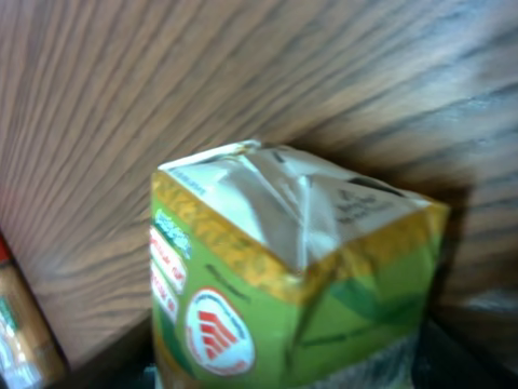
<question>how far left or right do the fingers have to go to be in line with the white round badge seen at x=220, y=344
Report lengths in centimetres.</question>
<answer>I'd say 1.3 cm to the left.</answer>
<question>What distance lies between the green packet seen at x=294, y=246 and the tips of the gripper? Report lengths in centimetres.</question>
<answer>Distance is 4.4 cm.</answer>
